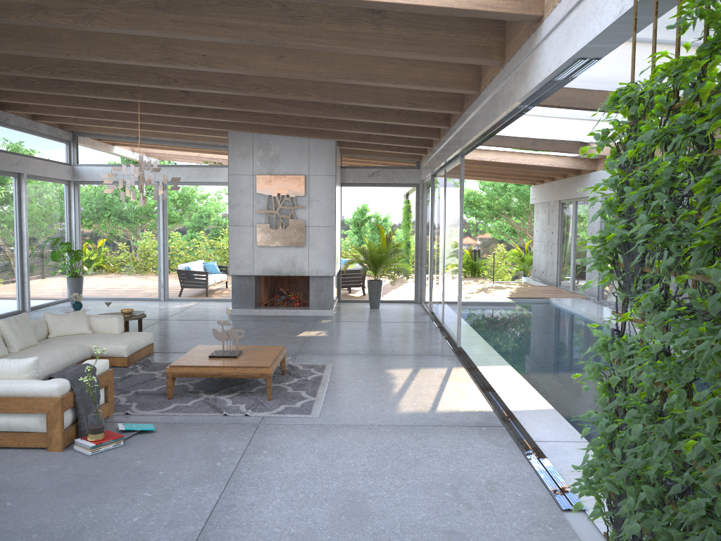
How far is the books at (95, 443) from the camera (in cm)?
487.3
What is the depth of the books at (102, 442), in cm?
487.6
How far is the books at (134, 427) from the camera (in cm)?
525.7
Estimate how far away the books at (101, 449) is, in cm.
486.9
